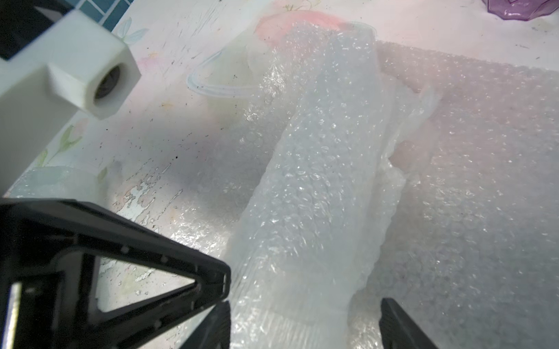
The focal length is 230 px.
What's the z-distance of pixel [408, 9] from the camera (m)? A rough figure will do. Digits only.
0.27
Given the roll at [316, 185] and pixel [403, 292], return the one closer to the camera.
roll at [316, 185]
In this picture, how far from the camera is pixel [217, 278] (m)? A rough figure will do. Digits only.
0.11
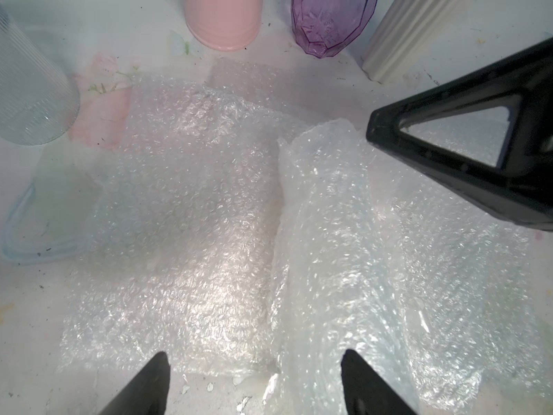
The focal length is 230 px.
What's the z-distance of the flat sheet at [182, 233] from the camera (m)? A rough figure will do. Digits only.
0.23
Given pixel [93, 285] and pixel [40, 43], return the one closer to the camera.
pixel [93, 285]
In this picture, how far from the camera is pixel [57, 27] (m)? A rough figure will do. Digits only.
0.24
